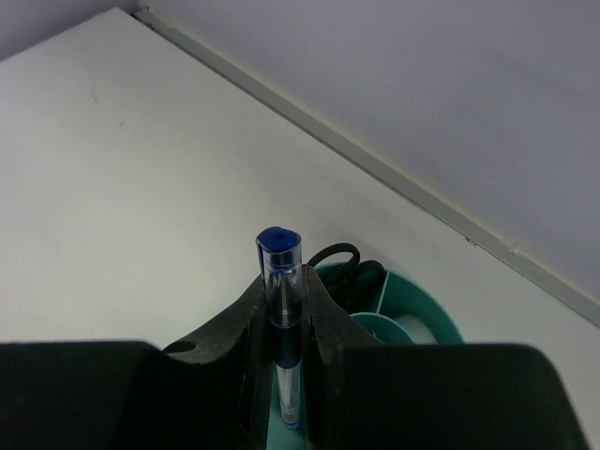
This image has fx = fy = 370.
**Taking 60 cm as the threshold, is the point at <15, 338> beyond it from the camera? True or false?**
false

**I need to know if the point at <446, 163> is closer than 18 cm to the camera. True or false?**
false

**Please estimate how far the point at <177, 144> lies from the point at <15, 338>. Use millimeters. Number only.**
236

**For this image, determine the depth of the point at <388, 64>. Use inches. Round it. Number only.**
14

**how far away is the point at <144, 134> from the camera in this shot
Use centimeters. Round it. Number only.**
42

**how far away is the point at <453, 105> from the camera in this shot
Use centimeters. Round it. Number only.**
34

